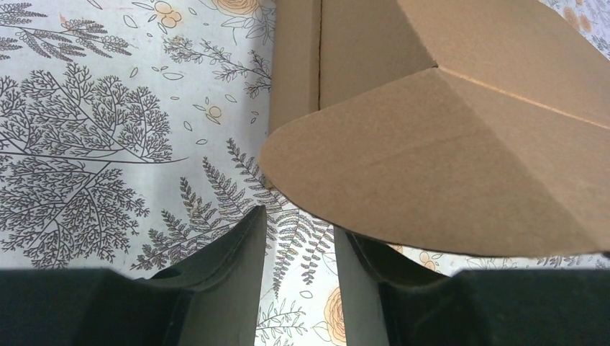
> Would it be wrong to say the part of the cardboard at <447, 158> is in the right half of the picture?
no
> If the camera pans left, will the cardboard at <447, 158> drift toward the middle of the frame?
no
